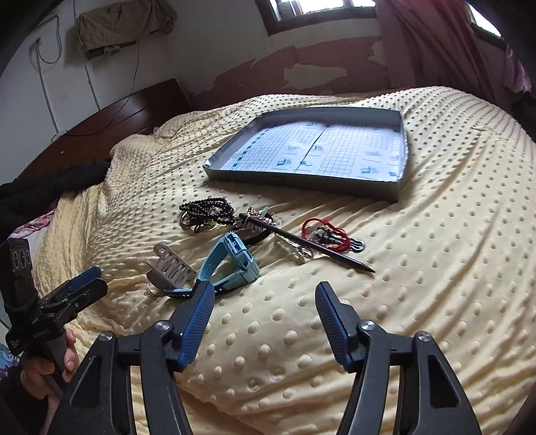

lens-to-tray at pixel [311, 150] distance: 34cm.
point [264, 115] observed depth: 48cm.
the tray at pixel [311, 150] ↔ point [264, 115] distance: 22cm.
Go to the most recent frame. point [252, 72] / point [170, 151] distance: 93cm.
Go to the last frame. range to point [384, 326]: 12cm.
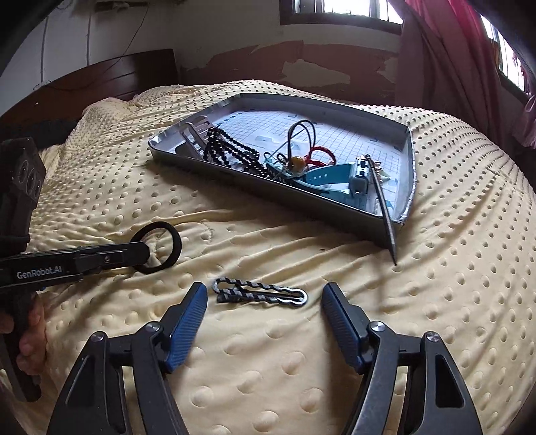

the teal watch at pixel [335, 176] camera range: 18cm.
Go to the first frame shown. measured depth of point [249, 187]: 32cm.
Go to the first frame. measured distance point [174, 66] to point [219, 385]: 194cm.
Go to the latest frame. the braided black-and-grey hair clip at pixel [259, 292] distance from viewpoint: 12cm.
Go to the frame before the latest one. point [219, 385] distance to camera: 13cm.
